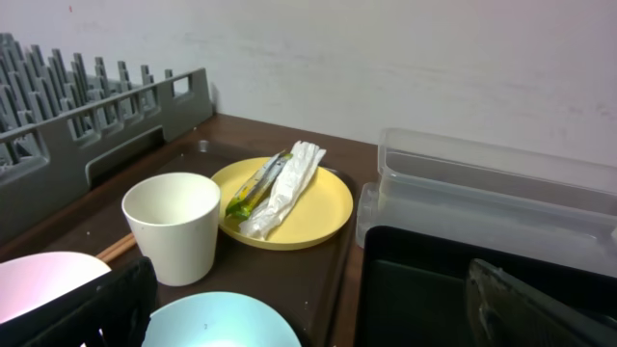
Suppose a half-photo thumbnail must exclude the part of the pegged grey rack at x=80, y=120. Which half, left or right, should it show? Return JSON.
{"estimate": "right"}
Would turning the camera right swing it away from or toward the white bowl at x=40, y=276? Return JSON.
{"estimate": "away from"}
